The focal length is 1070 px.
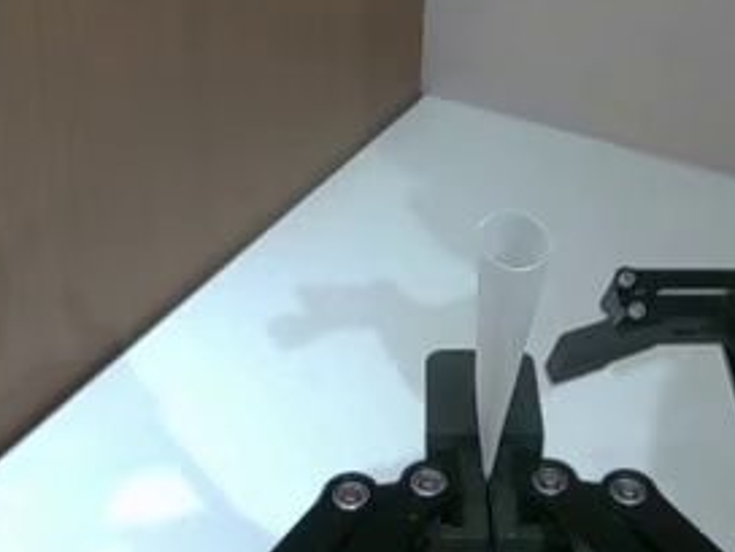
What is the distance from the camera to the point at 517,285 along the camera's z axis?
14.5cm

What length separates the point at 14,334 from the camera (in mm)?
531

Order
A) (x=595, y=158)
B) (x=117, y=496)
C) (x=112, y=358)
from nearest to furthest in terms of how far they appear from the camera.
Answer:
(x=117, y=496) < (x=112, y=358) < (x=595, y=158)

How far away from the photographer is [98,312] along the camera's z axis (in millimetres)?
587

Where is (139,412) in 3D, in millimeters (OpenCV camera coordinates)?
(-117, 69, 571)

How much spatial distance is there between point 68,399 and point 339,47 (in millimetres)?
303

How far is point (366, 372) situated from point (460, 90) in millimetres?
346

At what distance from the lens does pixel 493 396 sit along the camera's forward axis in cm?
16.0

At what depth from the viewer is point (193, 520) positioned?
0.51 meters

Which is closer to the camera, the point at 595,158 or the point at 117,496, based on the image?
the point at 117,496

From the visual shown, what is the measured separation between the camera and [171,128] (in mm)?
593

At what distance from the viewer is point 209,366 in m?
0.60

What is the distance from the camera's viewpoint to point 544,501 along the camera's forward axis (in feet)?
0.51

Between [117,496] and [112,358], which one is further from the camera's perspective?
[112,358]

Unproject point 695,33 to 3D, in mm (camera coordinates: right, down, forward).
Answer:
(238, -175, 743)

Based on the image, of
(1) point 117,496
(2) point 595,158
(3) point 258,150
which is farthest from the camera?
(2) point 595,158

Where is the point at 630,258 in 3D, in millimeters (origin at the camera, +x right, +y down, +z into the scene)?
(176, -12, 703)

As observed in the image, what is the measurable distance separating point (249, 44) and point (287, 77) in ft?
0.19

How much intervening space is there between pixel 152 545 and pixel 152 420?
82 millimetres

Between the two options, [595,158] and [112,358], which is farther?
[595,158]

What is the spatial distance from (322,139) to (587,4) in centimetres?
22.2

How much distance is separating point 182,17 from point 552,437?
0.969 feet

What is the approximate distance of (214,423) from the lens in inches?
22.28
